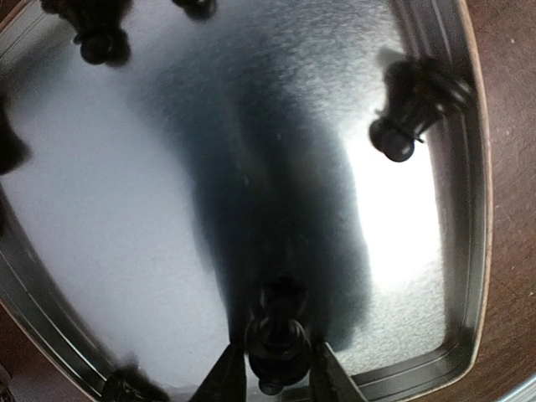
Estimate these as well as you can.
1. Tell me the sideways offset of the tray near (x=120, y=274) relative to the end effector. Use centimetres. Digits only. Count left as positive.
+5
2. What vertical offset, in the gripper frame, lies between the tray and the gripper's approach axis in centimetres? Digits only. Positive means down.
-3
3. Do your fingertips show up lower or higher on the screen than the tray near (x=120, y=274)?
lower
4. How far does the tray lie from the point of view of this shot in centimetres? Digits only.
8
